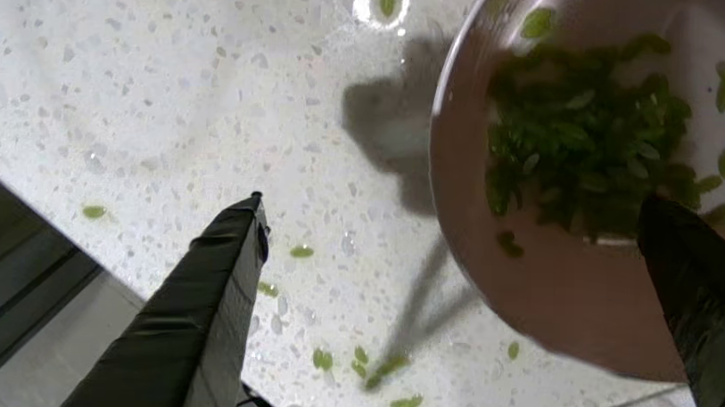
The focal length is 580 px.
<question>How far is the bowl at <555, 298> from where the picture was taken? A rough figure will do.</question>
<answer>~15cm</answer>
<question>How far is the spot at pixel <684, 67> from where the picture was taken? A rough figure will do.</question>
<answer>~15cm</answer>
<question>How far is the spot at pixel <358, 122> from where the picture was taken? A rough figure will do.</question>
<answer>~17cm</answer>
<question>How far is the spot at pixel <51, 12> from where the picture was taken? A rough figure will do.</question>
<answer>~18cm</answer>
<question>How far is the spot at pixel <366, 109> from where the picture was taken? A rough figure will do.</question>
<answer>~17cm</answer>
<question>How far is the spot at pixel <40, 94> from where the picture was taken? A rough figure will do.</question>
<answer>~19cm</answer>
<question>I'm trying to figure out if the spot at pixel <723, 16> or the spot at pixel <172, 233> is closer to the camera. Which?</question>
<answer>the spot at pixel <723, 16></answer>
